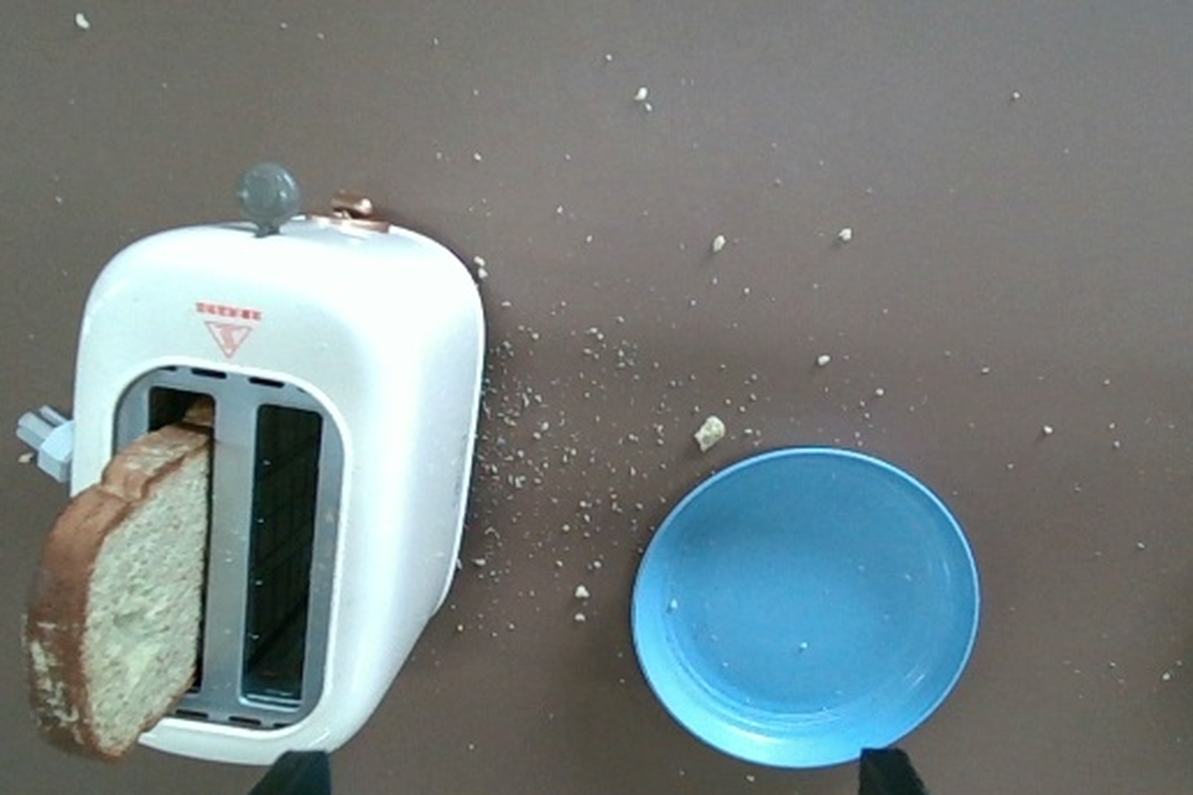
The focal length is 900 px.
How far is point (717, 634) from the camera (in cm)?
53.1
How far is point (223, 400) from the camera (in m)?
0.339
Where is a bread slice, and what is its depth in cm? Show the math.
Position in the image: (121, 581)
Edges: (103, 757), (127, 446)
Size in the image = sqrt((127 - 103)**2 + (757 - 446)**2) = 312 px
Actual size ~ 10.8 cm
Distance = focal length * actual size / size in the image = 900 * 10.8 / 312 = 31.2 cm
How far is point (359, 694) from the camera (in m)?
0.370
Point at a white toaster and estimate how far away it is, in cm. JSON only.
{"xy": [327, 329], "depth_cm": 32.9}
